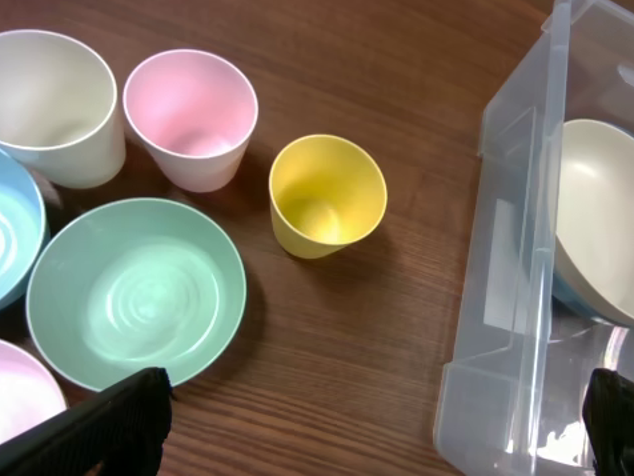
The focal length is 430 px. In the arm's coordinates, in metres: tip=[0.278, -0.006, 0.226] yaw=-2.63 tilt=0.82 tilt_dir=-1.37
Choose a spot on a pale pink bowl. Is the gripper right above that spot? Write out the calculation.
Pale pink bowl: pixel (8, 396)
Going straight down, the gripper lands at: (272, 380)
Error right in the image ≈ -0.156 m
Error up in the image ≈ -0.011 m
Image right, in the arm's axes = (cos(yaw), sin(yaw)) = (cos(-2.63), sin(-2.63)) = (-0.872, -0.490)
Image up, in the arm's axes = (-sin(yaw), cos(yaw)) = (0.490, -0.872)
Move = error right * image right + error up * image up = -0.156 * (-0.872, -0.490) + (-0.011) * (0.490, -0.872) = (0.131, 0.086) m
New position = tip + move = (0.278, -0.006) + (0.131, 0.086) = (0.409, 0.080) m
Length of the move = sqrt(0.131^2 + 0.086^2) = 0.157 m
Lined up (within 0.02 m)? 0.157 >= 0.02, so no
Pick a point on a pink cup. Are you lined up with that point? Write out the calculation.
Pink cup: pixel (191, 102)
Going straight down, the gripper lands at: (272, 380)
Error right in the image ≈ -0.077 m
Error up in the image ≈ 0.190 m
Image right, in the arm's axes = (cos(yaw), sin(yaw)) = (cos(-2.63), sin(-2.63)) = (-0.872, -0.490)
Image up, in the arm's axes = (-sin(yaw), cos(yaw)) = (0.490, -0.872)
Move = error right * image right + error up * image up = -0.077 * (-0.872, -0.490) + 0.190 * (0.490, -0.872) = (0.160, -0.128) m
New position = tip + move = (0.278, -0.006) + (0.160, -0.128) = (0.438, -0.134) m
Length of the move = sqrt(0.160^2 + (-0.128)^2) = 0.205 m
Lined up (within 0.02 m)? 0.205 >= 0.02, so no
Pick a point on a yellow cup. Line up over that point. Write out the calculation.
Yellow cup: pixel (328, 183)
Going straight down, the gripper lands at: (272, 380)
Error right in the image ≈ 0.028 m
Error up in the image ≈ 0.145 m
Image right, in the arm's axes = (cos(yaw), sin(yaw)) = (cos(-2.63), sin(-2.63)) = (-0.872, -0.490)
Image up, in the arm's axes = (-sin(yaw), cos(yaw)) = (0.490, -0.872)
Move = error right * image right + error up * image up = 0.028 * (-0.872, -0.490) + 0.145 * (0.490, -0.872) = (0.047, -0.140) m
New position = tip + move = (0.278, -0.006) + (0.047, -0.140) = (0.325, -0.146) m
Length of the move = sqrt(0.047^2 + (-0.140)^2) = 0.148 m
Lined up already (within 0.02 m)? 0.148 >= 0.02, so no
